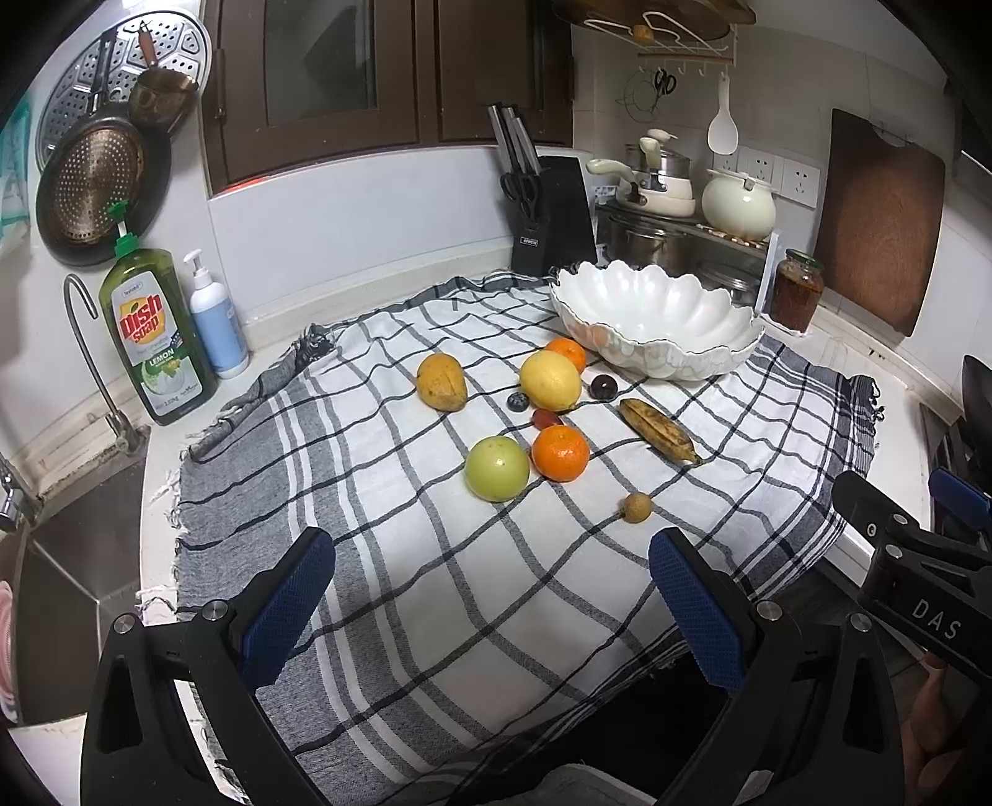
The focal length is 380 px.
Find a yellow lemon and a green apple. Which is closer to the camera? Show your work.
Yellow lemon: at (549, 380), depth ≈ 34.2 cm
Green apple: at (497, 467), depth ≈ 27.0 cm
Depths: 27.0 < 34.2
Closer to the camera: green apple
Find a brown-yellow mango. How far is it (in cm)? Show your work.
Pixel: (440, 383)
Edges: (415, 382), (465, 382)
Apparent size = 465 - 415 = 50 px
Actual size ≈ 4.9 cm
Depth = focal length * actual size / apparent size = 380 * 4.9 / 50 = 37.2 cm
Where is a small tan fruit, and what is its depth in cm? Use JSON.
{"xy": [637, 508], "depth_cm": 26.1}
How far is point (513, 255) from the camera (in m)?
0.676
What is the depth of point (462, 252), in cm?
64.9
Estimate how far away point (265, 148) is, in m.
0.398
